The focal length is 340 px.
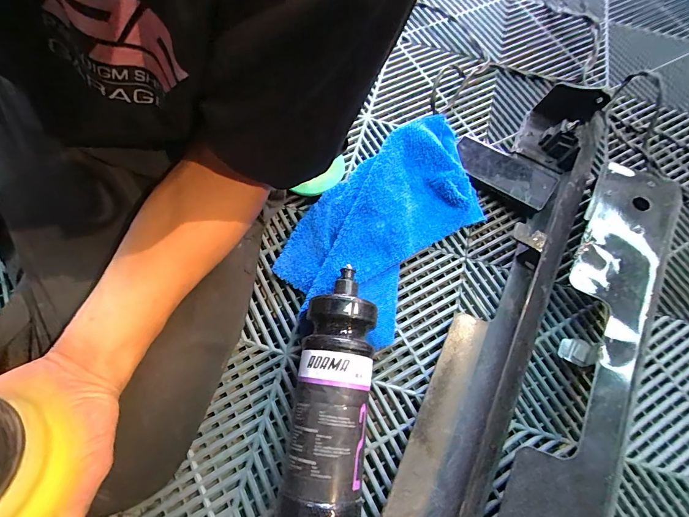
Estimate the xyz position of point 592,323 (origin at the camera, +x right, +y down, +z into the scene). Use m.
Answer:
(0.333, 0.086, 0.457)

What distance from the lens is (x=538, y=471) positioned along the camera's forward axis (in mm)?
351

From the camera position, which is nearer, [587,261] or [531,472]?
[531,472]

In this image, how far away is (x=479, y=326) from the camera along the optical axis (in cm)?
44.0

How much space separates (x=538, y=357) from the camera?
17.22 inches

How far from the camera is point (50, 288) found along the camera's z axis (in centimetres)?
31.0

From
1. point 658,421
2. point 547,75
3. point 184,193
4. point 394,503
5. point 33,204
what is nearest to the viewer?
point 184,193

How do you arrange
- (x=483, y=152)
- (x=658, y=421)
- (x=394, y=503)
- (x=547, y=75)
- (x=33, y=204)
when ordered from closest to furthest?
1. (x=33, y=204)
2. (x=394, y=503)
3. (x=658, y=421)
4. (x=483, y=152)
5. (x=547, y=75)

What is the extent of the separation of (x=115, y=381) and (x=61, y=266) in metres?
0.131

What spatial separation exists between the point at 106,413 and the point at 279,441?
201 mm

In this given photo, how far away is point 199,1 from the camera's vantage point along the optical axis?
0.144 m

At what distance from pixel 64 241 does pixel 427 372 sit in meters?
0.410

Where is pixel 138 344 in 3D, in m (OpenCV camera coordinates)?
(-0.167, 0.070, 0.279)

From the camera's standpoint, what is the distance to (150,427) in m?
0.286

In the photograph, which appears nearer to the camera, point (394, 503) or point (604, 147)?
point (394, 503)

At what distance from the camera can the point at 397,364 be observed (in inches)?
17.03

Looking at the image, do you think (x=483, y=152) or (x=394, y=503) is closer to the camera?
(x=394, y=503)

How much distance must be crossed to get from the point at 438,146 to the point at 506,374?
12.65 inches

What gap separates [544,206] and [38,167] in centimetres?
61.3

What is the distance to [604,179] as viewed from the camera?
1.556ft

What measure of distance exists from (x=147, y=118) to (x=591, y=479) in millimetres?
512

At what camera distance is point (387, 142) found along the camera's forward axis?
501 millimetres

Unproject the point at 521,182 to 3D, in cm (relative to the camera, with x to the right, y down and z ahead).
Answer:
(26.8, -11.5, 51.6)
